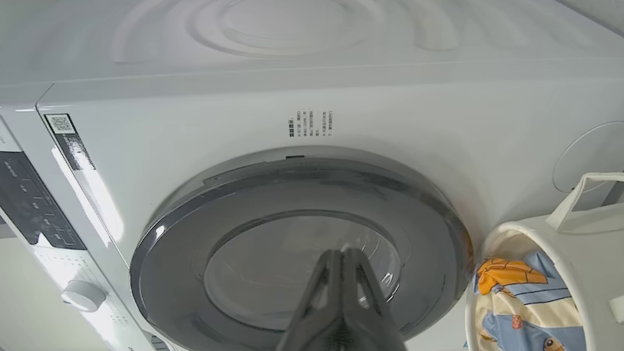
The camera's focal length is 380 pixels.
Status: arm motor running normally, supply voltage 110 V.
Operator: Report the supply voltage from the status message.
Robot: The supply voltage is 110 V.
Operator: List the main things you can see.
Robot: I can see a white washing machine with a round door, a white basket holding colourful fabric, and a dark gripper.
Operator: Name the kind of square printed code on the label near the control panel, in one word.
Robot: QR
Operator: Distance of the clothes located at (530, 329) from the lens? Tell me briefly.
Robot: It's roughly 42.8 centimetres from the lens.
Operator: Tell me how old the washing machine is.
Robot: I can't tell the washing machine's age from a photo.
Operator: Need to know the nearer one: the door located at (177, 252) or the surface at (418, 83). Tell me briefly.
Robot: The surface at (418, 83), it seems.
